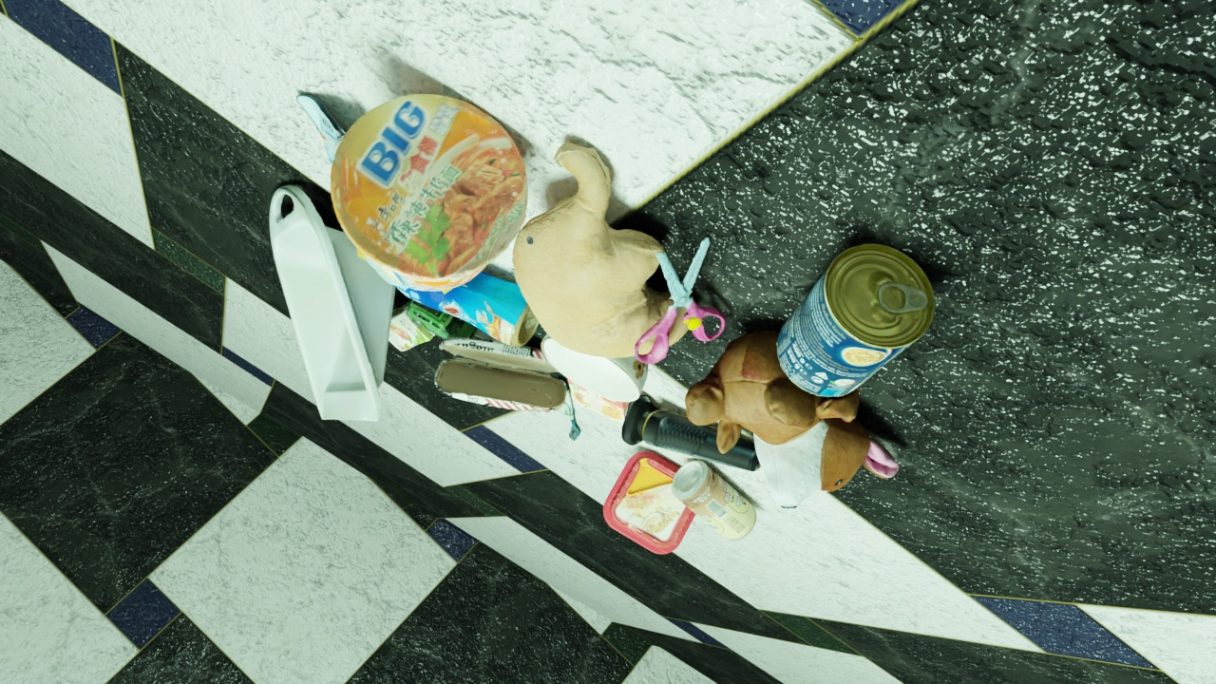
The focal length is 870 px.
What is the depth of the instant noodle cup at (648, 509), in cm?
122.3
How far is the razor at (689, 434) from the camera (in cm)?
101.0
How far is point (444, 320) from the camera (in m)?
1.072
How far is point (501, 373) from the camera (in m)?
1.020
